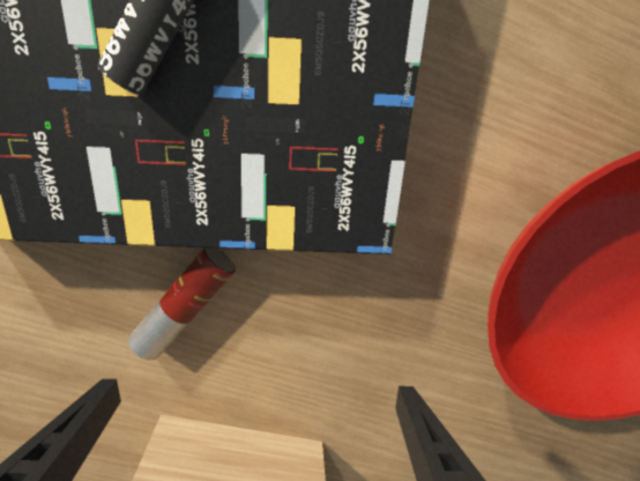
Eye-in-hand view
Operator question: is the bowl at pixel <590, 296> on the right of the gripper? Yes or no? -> yes
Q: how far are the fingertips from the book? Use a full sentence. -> The distance separating the book from the fingertips is 9 cm.
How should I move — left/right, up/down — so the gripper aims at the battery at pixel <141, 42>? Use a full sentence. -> The lateral and vertical move bringing the gripper in line with the battery at pixel <141, 42> is 4 cm left and 8 cm up.
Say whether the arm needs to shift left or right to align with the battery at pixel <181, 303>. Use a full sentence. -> To bring the tool in line with the battery at pixel <181, 303>, nudge it left.
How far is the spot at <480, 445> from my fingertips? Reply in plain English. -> Straight-line range from the fingertips to the spot at <480, 445>: 21 cm.
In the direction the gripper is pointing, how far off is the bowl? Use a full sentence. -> Measured along the approach axis, the fingertips are short of the bowl by 10 cm.
